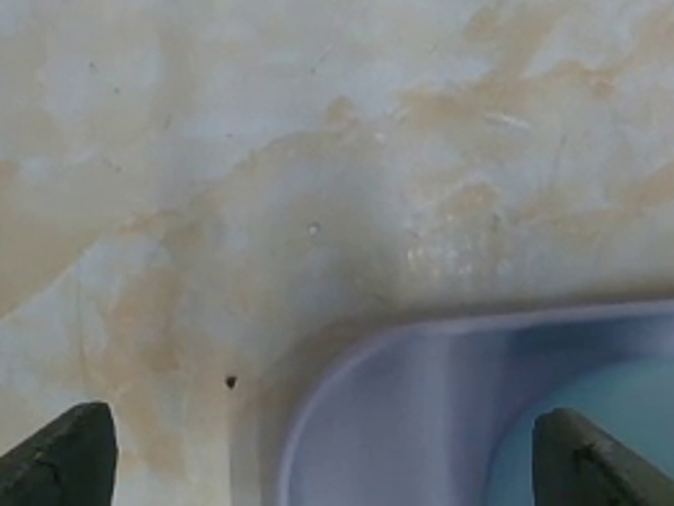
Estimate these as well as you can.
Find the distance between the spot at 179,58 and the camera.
0.208 m.

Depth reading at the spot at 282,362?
0.219 m.

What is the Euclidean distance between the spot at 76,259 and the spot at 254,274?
0.037 m.

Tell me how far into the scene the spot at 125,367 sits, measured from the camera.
0.209 m.

